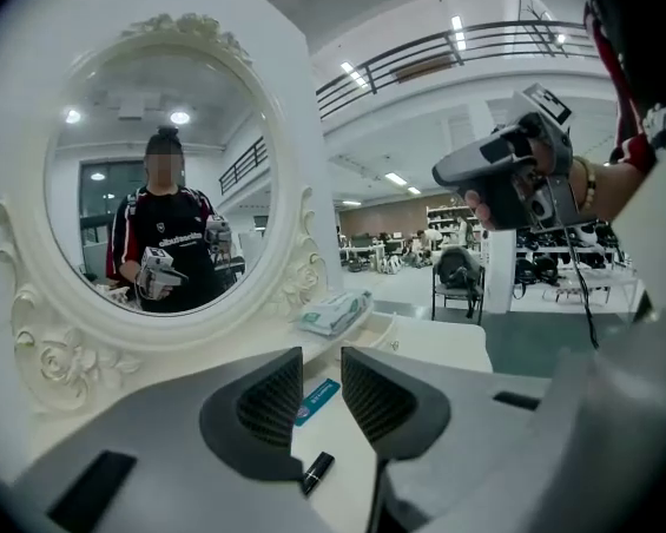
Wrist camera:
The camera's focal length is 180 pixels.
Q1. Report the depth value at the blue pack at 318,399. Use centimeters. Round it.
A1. 28 cm

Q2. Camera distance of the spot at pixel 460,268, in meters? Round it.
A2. 1.45 m

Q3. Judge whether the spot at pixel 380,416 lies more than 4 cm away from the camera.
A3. Yes

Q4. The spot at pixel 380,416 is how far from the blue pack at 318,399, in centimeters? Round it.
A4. 27 cm

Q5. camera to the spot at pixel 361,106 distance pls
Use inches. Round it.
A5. 76 in

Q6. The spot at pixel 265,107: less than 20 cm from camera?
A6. No

